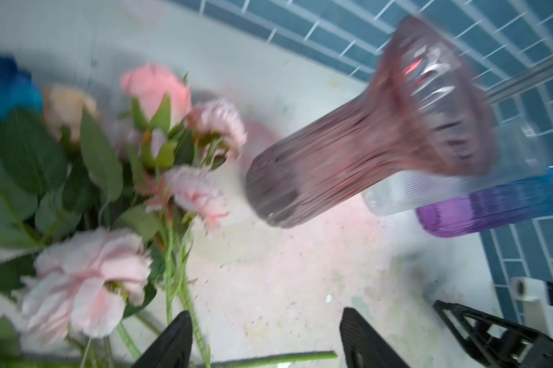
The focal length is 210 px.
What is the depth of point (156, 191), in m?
0.191
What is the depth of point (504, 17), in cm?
39.8
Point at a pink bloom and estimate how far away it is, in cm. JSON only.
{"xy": [150, 81], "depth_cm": 20.8}
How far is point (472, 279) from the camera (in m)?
0.532
